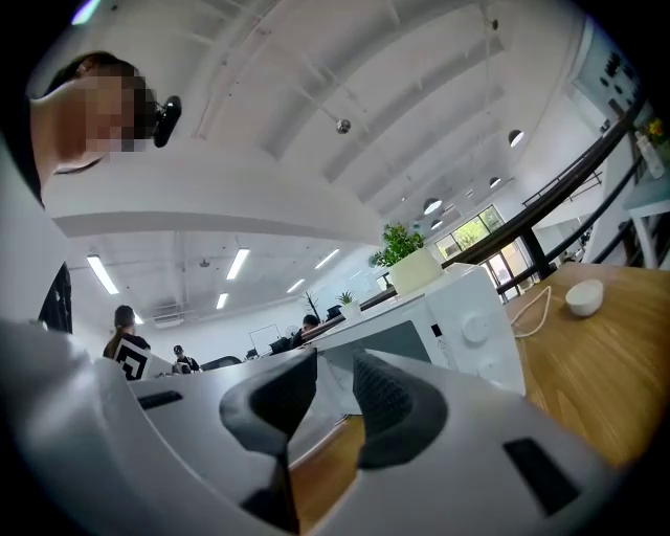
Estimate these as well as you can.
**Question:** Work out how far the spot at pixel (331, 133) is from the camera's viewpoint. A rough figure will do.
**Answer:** About 217 centimetres.

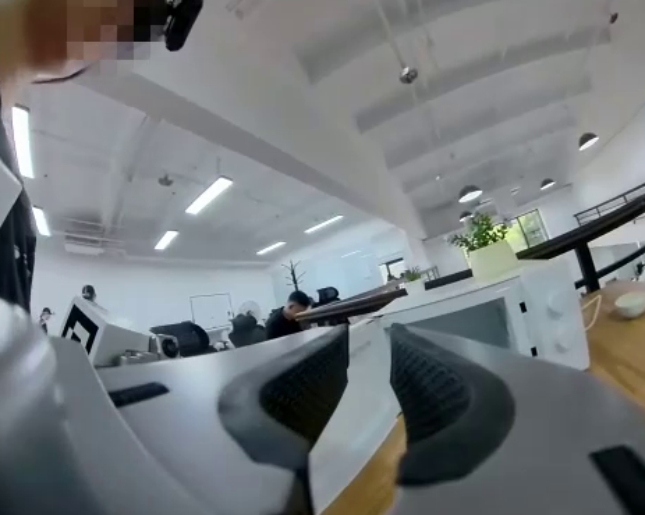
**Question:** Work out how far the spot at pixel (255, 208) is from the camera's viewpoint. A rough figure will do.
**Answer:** About 452 centimetres.

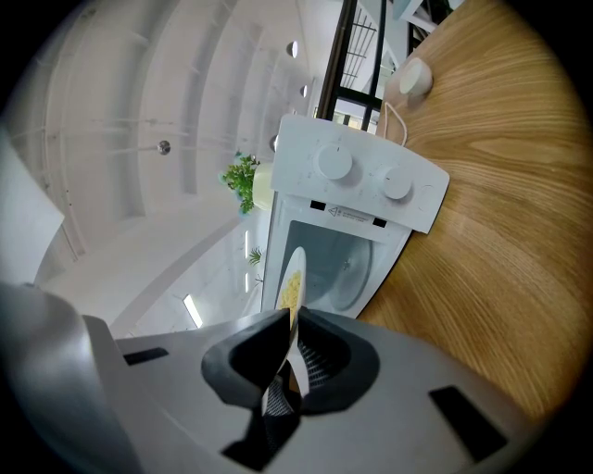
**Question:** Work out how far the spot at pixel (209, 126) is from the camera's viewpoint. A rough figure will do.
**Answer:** About 233 centimetres.

